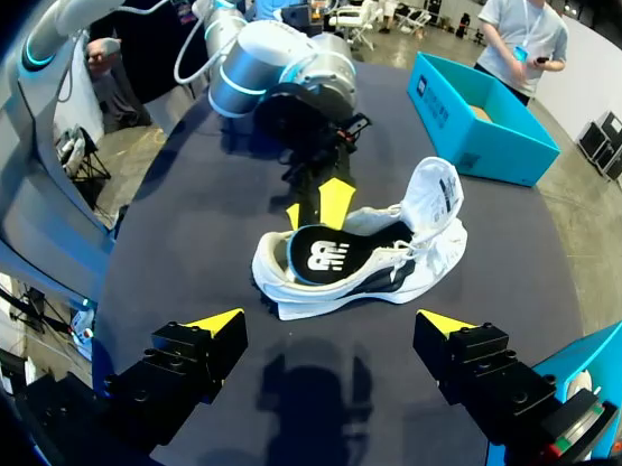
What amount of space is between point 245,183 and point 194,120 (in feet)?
1.00

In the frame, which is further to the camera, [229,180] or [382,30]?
[382,30]

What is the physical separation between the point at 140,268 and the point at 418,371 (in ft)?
1.45

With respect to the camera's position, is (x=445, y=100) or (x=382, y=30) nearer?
(x=445, y=100)

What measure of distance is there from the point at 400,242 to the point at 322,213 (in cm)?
8.7

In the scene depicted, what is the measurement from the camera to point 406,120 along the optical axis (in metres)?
0.50

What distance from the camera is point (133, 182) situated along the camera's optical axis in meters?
1.47

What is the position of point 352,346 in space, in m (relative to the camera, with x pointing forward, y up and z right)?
(0.266, -0.142, 0.049)

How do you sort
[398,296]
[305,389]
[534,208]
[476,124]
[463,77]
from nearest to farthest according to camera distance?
[305,389] → [398,296] → [476,124] → [534,208] → [463,77]

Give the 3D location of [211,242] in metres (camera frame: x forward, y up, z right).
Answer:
(0.340, -0.015, -0.154)

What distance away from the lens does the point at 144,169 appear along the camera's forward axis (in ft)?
5.02

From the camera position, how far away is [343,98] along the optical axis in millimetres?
262

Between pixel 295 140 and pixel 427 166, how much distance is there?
0.15 m

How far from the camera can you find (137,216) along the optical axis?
1.202 feet

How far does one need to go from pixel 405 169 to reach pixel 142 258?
19.66 inches

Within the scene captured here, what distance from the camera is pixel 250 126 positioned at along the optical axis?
483 mm

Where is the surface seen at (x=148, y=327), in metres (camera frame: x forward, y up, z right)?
(0.270, -0.140, -0.246)

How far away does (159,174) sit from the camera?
1.373 feet

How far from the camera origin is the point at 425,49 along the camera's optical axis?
128.90 inches

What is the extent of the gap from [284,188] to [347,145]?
0.17m

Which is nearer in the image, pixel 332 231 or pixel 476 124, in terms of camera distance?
pixel 332 231

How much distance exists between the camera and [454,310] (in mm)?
279

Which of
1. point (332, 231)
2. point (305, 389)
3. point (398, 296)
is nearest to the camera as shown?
point (332, 231)
